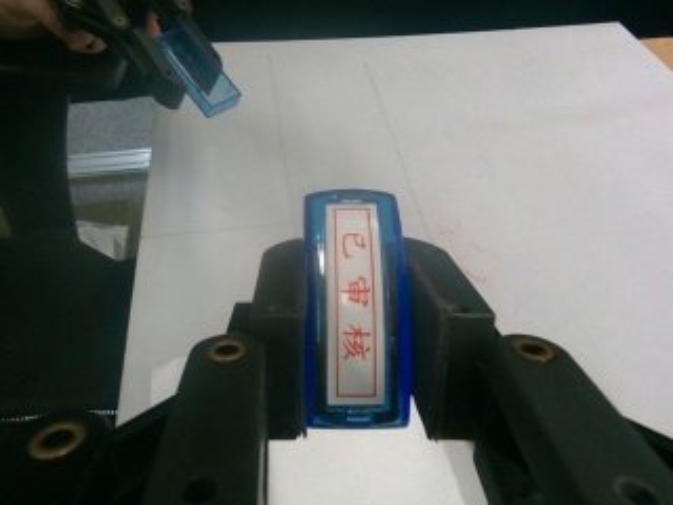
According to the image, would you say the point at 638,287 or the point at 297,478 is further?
the point at 638,287

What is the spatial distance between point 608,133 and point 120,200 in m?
1.145

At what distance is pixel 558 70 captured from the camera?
0.457m

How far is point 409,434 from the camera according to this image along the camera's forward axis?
9.40 inches

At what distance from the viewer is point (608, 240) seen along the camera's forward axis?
1.078 feet

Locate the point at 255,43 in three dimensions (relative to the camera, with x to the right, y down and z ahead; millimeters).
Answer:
(-84, -216, 466)

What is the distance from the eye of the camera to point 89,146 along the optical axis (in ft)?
4.345

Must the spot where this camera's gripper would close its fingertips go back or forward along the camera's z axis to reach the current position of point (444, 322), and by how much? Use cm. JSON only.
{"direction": "back", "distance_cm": 3.8}

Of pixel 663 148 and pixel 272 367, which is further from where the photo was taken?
pixel 663 148

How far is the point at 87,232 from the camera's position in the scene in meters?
1.110

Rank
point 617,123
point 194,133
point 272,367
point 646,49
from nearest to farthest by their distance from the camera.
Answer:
1. point 272,367
2. point 194,133
3. point 617,123
4. point 646,49

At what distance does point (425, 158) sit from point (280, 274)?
0.304 metres

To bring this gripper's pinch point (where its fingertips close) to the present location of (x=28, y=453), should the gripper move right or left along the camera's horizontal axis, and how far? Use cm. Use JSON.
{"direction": "left", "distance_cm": 3.9}

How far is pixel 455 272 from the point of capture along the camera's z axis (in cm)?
8.9

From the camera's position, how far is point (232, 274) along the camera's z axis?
0.969 ft

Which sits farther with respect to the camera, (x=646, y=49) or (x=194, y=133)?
(x=646, y=49)

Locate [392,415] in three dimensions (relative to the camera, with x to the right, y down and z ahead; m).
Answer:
(0.010, 0.031, 0.087)

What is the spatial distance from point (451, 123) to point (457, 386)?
0.359 metres

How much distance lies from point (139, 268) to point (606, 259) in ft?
1.027

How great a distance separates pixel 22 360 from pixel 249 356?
28.7 centimetres

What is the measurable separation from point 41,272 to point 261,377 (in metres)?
0.330

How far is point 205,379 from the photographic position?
0.063 metres

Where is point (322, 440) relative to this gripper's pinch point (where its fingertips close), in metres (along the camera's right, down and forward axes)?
(-0.010, 0.090, 0.122)

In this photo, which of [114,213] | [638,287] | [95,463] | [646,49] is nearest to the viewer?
[95,463]

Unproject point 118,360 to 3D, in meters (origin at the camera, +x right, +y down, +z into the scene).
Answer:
(-0.142, 0.070, 0.288)

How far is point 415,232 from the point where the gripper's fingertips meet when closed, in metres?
0.219

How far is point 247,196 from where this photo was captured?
33.8 centimetres
